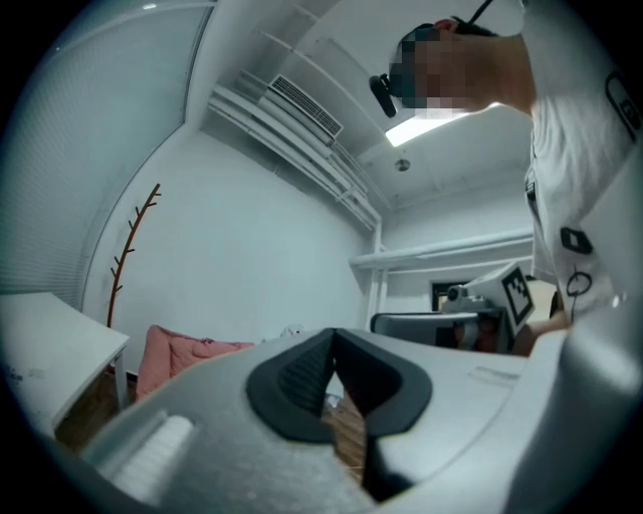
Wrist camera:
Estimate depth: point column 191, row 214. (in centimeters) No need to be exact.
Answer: It's about 119 cm away.
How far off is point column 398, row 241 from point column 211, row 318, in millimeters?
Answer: About 2786 mm.
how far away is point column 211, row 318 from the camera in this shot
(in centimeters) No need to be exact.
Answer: 120 cm from the camera.
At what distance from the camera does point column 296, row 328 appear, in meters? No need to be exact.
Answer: It's roughly 1.69 m from the lens.
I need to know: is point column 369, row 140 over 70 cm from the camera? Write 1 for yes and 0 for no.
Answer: 1
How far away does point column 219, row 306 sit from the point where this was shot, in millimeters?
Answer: I'd estimate 1268 mm.
